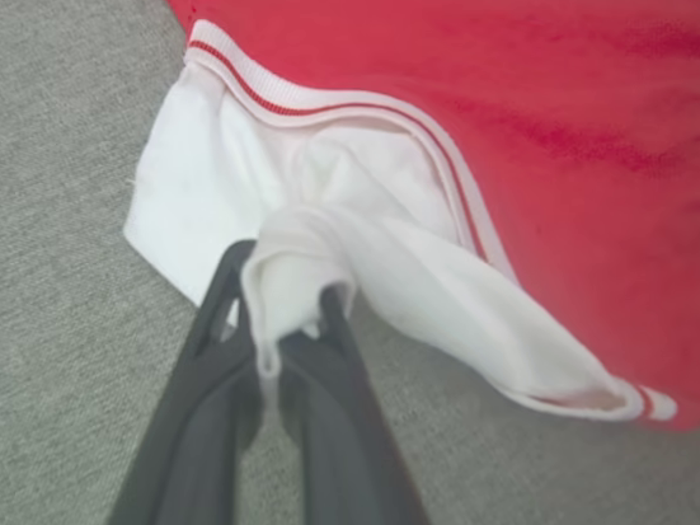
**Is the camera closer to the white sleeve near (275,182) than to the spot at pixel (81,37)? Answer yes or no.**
yes

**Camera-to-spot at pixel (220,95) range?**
approx. 168 mm

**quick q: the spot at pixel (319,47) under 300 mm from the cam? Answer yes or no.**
yes

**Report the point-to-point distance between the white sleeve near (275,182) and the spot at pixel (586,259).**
approx. 84 mm

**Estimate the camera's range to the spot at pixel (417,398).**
approx. 158 mm

